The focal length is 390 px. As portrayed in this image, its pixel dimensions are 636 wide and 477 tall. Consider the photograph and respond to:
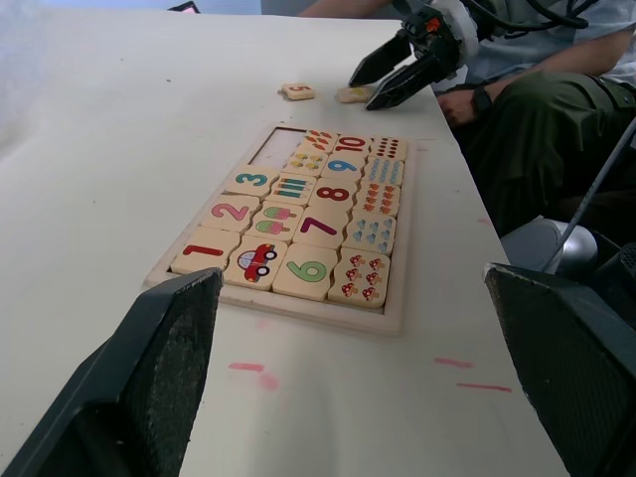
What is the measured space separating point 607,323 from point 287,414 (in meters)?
0.12

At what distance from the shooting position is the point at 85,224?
24.0 centimetres

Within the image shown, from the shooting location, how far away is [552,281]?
80 millimetres

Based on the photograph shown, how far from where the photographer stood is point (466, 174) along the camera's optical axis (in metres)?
0.30

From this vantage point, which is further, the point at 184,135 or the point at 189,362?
the point at 184,135

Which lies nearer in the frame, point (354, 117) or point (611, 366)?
point (611, 366)

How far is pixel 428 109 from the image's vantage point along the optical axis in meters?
0.39

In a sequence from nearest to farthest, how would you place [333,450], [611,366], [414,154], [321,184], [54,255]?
[611,366] → [333,450] → [54,255] → [321,184] → [414,154]

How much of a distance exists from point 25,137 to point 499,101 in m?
0.80

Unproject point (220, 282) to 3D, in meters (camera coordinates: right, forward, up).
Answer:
(-0.027, 0.106, -0.012)

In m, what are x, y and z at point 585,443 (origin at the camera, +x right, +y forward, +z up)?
(0.045, 0.066, -0.035)

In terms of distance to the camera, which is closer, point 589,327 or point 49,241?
point 589,327

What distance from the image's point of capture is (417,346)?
179 mm

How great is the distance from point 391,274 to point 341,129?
0.19 m

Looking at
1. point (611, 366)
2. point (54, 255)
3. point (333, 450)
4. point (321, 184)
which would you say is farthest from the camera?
point (321, 184)

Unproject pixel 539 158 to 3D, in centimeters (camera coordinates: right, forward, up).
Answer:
(42.9, 75.8, 15.6)

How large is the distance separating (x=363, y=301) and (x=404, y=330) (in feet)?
0.08

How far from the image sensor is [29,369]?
0.16 m

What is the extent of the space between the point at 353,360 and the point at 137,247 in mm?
139

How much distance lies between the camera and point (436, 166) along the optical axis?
0.31 metres

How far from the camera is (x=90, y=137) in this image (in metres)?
0.33

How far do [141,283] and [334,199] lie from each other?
0.415 ft

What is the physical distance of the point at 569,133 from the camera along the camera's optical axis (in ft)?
2.44
